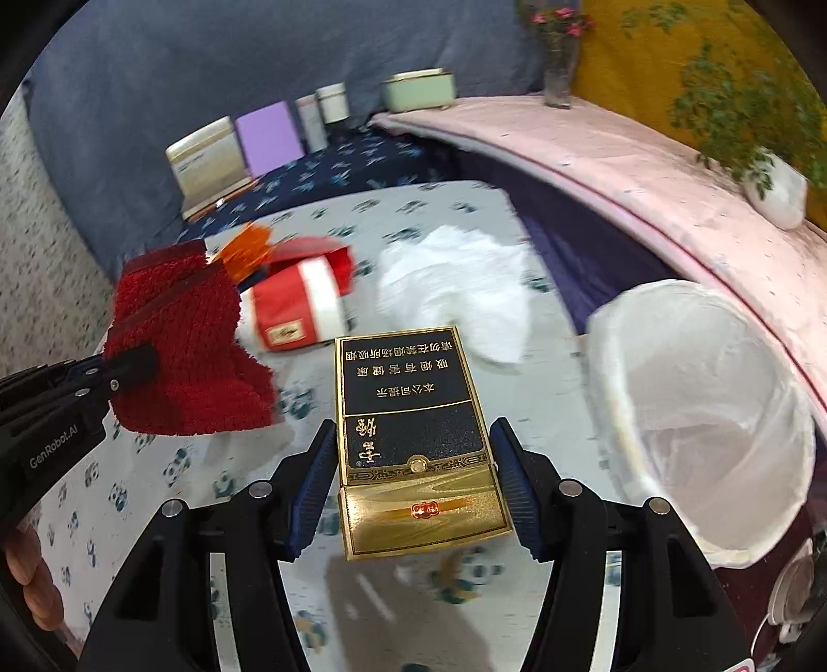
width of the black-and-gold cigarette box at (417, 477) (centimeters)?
5.3 centimeters
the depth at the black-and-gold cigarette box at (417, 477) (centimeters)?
10.1 centimeters
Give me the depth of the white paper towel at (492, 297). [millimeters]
222 millimeters
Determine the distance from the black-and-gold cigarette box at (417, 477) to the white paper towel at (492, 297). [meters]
0.154 meters
